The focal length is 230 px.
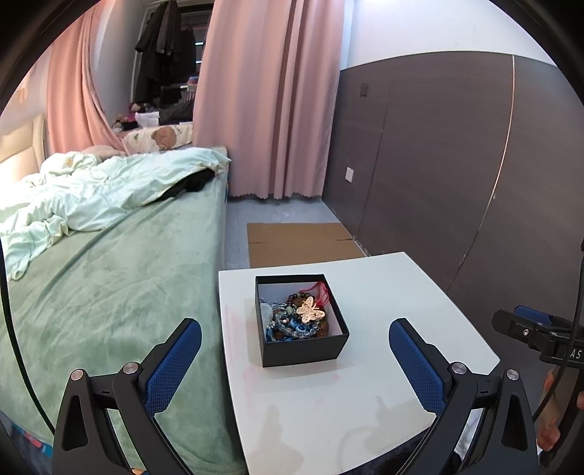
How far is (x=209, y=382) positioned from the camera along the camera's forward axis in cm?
23.1

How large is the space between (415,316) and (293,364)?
0.778 feet

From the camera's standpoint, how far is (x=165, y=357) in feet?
0.24

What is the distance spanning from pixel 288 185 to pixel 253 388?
1.65 meters

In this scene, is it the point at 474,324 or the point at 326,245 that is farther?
the point at 326,245

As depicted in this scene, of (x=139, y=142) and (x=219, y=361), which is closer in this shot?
(x=219, y=361)

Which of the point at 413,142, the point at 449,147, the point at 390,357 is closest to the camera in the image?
the point at 390,357

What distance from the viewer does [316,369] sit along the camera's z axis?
0.27 m

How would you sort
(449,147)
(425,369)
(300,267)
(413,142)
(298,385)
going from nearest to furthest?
1. (425,369)
2. (298,385)
3. (300,267)
4. (449,147)
5. (413,142)

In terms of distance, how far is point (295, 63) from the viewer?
45.39 inches

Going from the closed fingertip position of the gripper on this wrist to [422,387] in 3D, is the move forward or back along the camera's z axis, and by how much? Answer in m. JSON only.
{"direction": "back", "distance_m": 0.064}

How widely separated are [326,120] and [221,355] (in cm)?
170.5

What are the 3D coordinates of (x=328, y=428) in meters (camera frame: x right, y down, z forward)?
(0.039, 0.198, 0.197)

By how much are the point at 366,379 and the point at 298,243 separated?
3.631ft

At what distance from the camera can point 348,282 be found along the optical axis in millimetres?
417

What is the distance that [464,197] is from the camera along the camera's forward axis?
2.033 feet

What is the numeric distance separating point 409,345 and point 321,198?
1.94 metres

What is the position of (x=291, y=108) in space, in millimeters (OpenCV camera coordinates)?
(-21, -1046, 1378)

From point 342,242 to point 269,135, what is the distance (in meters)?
0.91

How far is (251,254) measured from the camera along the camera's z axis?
47.42 inches

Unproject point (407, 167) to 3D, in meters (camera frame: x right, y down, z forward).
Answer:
(0.530, -0.406, 0.898)

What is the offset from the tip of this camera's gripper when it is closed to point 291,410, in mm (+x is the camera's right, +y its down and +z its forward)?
(-2, 146, 83)

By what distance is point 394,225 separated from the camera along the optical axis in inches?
40.87

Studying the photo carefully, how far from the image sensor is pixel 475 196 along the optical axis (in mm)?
569

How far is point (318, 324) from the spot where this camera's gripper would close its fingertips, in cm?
18.7

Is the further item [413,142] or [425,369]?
[413,142]

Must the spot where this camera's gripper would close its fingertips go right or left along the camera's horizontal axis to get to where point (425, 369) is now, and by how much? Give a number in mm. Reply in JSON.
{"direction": "right", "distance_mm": 51}
